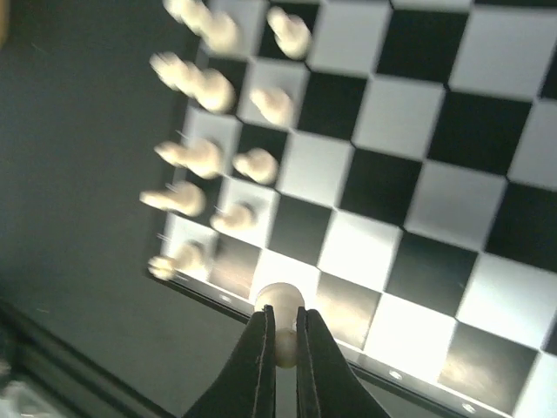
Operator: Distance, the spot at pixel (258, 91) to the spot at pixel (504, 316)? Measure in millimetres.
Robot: 141 millimetres
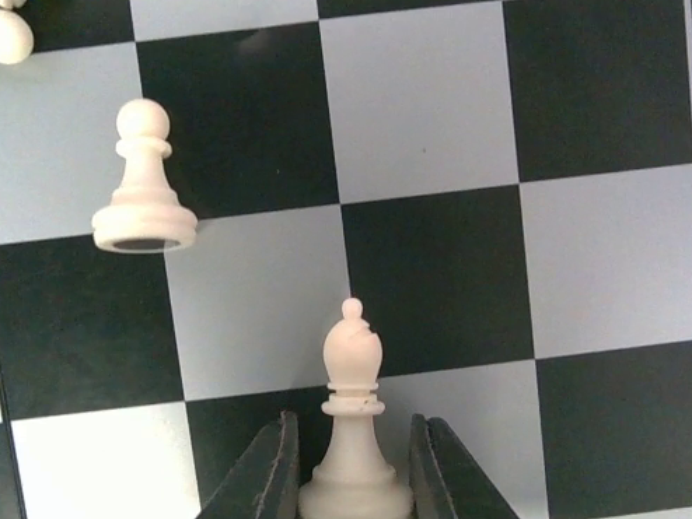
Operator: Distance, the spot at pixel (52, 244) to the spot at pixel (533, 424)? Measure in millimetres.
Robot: 91 millimetres
